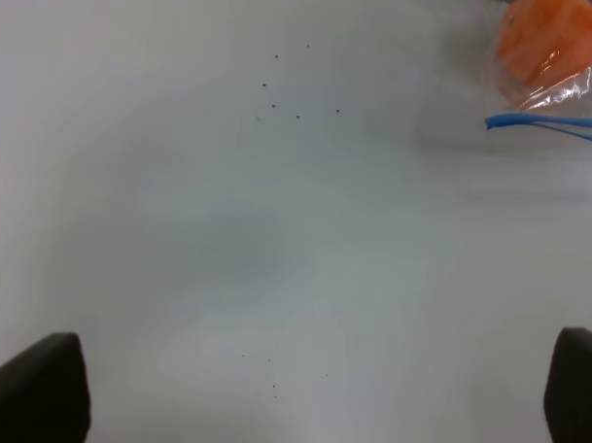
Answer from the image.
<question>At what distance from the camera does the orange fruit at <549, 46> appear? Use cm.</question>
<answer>47.8 cm</answer>
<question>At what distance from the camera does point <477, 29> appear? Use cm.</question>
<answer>52.9 cm</answer>
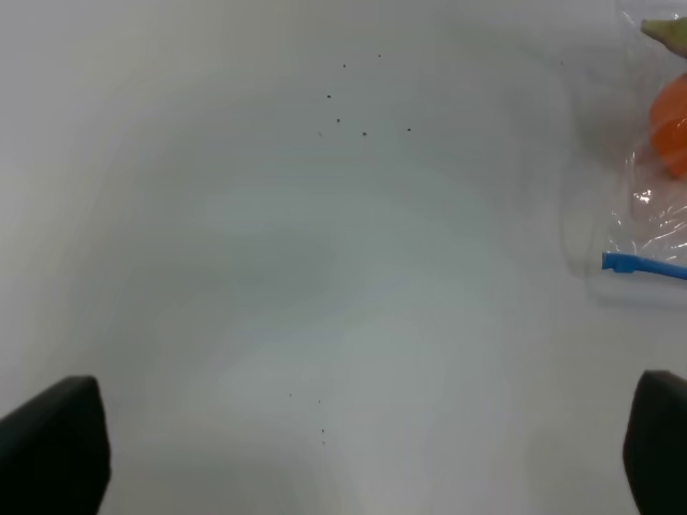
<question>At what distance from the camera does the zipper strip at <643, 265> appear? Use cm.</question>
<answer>41.4 cm</answer>
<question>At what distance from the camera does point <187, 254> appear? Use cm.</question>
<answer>42.4 cm</answer>
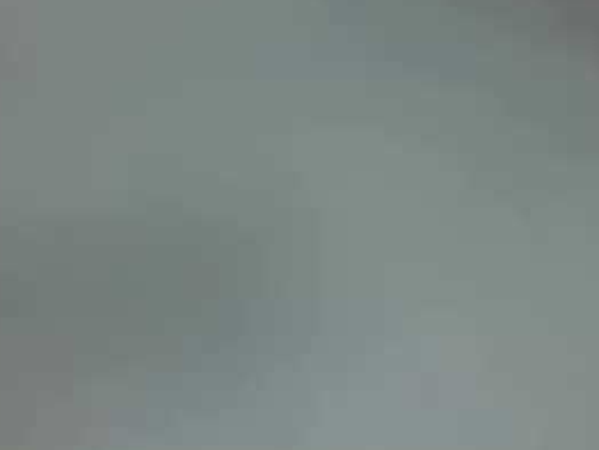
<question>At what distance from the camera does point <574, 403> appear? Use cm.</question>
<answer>38.8 cm</answer>
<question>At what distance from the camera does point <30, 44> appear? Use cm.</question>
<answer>46.9 cm</answer>
